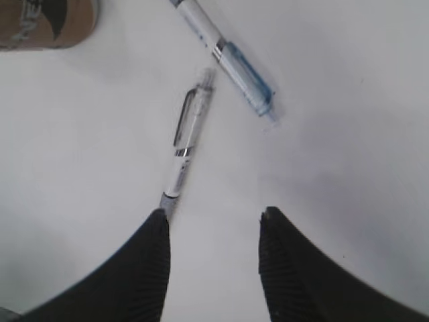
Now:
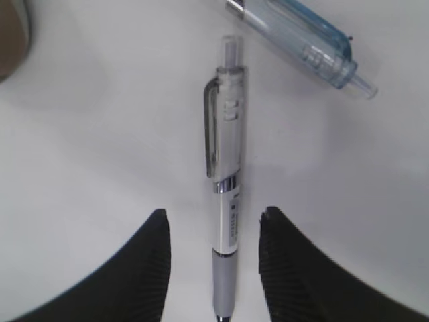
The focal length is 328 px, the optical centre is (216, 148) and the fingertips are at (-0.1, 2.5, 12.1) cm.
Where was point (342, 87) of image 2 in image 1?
[261, 116]
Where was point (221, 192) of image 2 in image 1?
[178, 156]
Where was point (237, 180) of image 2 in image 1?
[190, 152]
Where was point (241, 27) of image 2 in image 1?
[217, 67]
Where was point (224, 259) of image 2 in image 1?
[169, 199]
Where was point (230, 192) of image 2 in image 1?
[183, 158]
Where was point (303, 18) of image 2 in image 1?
[249, 74]
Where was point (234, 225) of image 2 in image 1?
[180, 179]
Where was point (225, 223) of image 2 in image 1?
[175, 177]
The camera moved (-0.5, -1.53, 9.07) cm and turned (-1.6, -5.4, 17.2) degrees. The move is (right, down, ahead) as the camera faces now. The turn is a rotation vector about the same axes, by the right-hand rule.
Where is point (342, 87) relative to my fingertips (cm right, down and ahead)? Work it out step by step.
In image 1: (261, 116)
Lens distortion: small
With the camera's turn undone = (261, 116) rotated by (1.6, 5.4, -17.2) degrees = (280, 89)
Parallax in x = 280 - 342 = -62 px
Pixels from centre = 280 - 216 = 64 px
Depth = (focal length * move right - pixels from centre * move ahead) / parallax = (328 * (-0.5) - 64 * 9.07) / (-62) = (-164 - 580.48) / (-62) = -744.48 / (-62) = 12.0 cm
Right of the camera = (x - centre x) * depth / focal length = (342 - 216) * 12.0 / 328 = 4.6 cm
Down from the camera = (y - centre y) * depth / focal length = (87 - 148) * 12.0 / 328 = -2.2 cm
Offset = (right, down, depth) - fingertips = (4.6, -2.2, 12.0) - (-0.1, 2.5, 12.1) = (4.7, -4.7, -0.1) cm
Between the fingers? no
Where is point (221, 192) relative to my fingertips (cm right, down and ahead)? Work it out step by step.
In image 1: (178, 156)
Lens distortion: small
With the camera's turn undone = (178, 156) rotated by (1.6, 5.4, -17.2) degrees = (211, 153)
Parallax in y = 153 - 192 = -39 px
Pixels from centre = 153 - 148 = 5 px
Depth = (focal length * move down - pixels from centre * move ahead) / parallax = (328 * (-1.53) - 5 * 9.07) / (-39) = (-501.84 - 45.35) / (-39) = -547.19 / (-39) = 14.0 cm
Right of the camera = (x - centre x) * depth / focal length = (221 - 216) * 14.0 / 328 = 0.2 cm
Down from the camera = (y - centre y) * depth / focal length = (192 - 148) * 14.0 / 328 = 1.9 cm
Offset = (right, down, depth) - fingertips = (0.2, 1.9, 14.0) - (-0.1, 2.5, 12.1) = (0.3, -0.6, 1.9) cm
Between the fingers? no
